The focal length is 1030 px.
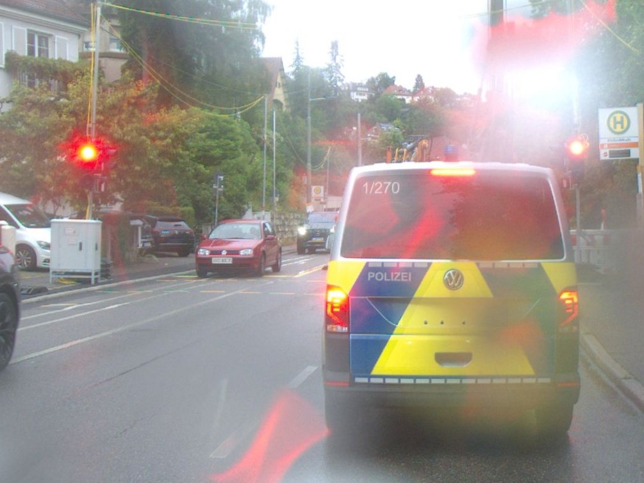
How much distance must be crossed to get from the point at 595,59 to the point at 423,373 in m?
29.3

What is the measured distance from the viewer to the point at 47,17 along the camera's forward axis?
4047 centimetres

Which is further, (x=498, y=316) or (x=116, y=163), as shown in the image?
(x=116, y=163)

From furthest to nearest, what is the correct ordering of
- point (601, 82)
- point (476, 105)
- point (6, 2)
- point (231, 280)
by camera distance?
point (476, 105), point (6, 2), point (601, 82), point (231, 280)

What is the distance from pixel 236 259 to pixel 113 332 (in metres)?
12.8

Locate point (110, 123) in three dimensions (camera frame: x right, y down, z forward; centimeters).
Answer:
(-575, -308, 2908)

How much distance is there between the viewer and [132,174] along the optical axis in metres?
29.3

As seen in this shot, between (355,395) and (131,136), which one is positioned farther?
(131,136)

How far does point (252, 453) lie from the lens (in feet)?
22.9

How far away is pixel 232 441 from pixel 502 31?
52334mm

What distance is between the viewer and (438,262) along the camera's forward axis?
22.8ft

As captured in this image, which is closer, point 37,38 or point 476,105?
point 37,38

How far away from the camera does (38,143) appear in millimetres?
29463

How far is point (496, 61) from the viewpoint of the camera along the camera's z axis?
188ft

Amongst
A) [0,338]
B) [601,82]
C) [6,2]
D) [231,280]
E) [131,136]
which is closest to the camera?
[0,338]

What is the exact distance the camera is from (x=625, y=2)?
30.8 m

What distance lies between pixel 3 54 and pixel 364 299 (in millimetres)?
34222

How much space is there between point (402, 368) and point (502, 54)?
52.4 metres

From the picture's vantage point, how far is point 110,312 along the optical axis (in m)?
16.8

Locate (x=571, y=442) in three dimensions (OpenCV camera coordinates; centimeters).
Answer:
(168, 129, 687)

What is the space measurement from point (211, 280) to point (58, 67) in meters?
16.9

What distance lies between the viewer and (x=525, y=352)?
6.91 meters

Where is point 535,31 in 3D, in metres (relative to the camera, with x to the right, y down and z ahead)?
(11.29, -10.65, 53.92)
